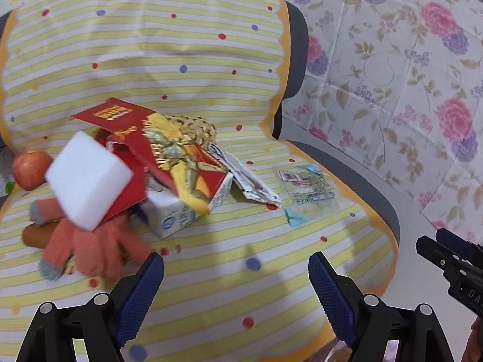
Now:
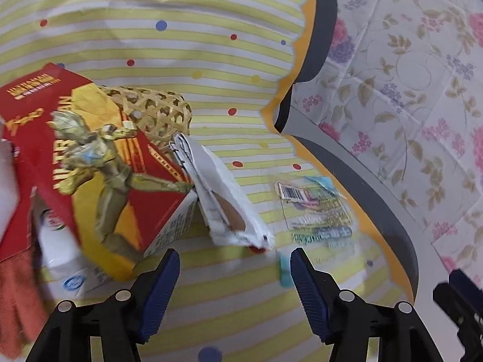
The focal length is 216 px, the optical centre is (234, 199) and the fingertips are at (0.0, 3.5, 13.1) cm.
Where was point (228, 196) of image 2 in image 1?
[250, 176]
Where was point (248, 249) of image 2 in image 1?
[266, 206]
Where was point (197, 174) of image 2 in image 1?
[229, 164]
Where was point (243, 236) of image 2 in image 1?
[263, 193]
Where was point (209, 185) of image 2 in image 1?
[238, 169]
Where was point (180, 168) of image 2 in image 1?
[219, 161]
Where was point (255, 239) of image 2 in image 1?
[270, 196]
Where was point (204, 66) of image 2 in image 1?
[216, 96]
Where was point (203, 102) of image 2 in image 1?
[218, 123]
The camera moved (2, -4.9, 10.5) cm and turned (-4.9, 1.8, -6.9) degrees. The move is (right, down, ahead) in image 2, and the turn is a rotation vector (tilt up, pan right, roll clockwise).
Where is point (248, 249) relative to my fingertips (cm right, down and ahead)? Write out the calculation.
Same point in image 1: (266, 206)
Lens distortion: small
Corrected for the turn = (266, 206) rotated by (4.9, -1.8, 6.9) degrees = (259, 191)
Parallax in y = 191 - 249 = -58 px
Pixels from centre = 191 - 199 = -8 px
Depth = (focal length × move down - pixels from centre × move ahead) / parallax = (216 × (-4.9) - (-8) × 10.5) / (-58) = (-1058.4 - (-84)) / (-58) = -974.4 / (-58) = 16.8 cm
Right of the camera = (x - centre x) × depth / focal length = (248 - 234) × 16.8 / 216 = 1.1 cm
Down from the camera = (y - centre y) × depth / focal length = (249 - 199) × 16.8 / 216 = 3.9 cm
From the fingertips = (right, down, depth) - fingertips = (1.1, 3.9, 16.8) - (0.0, 3.5, 13.1) = (1.1, 0.4, 3.7) cm
Between the fingers? no
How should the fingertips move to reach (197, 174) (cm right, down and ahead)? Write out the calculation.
Same point in image 1: (229, 164)
Lens distortion: small
Corrected for the turn = (229, 164) rotated by (4.9, -1.8, 6.9) degrees = (228, 144)
Parallax in x = 228 - 197 = 31 px
Pixels from centre = 228 - 234 = -6 px
Depth = (focal length × move right - pixels from centre × move ahead) / parallax = (216 × 2 - (-6) × 10.5) / 31 = (432 - (-63)) / 31 = 495 / 31 = 16.0 cm
Right of the camera = (x - centre x) × depth / focal length = (197 - 234) × 16.0 / 216 = -2.7 cm
Down from the camera = (y - centre y) × depth / focal length = (174 - 199) × 16.0 / 216 = -1.9 cm
From the fingertips = (right, down, depth) - fingertips = (-2.7, -1.9, 16.0) - (0.0, 3.5, 13.1) = (-2.7, -5.4, 2.9) cm
Between the fingers? no
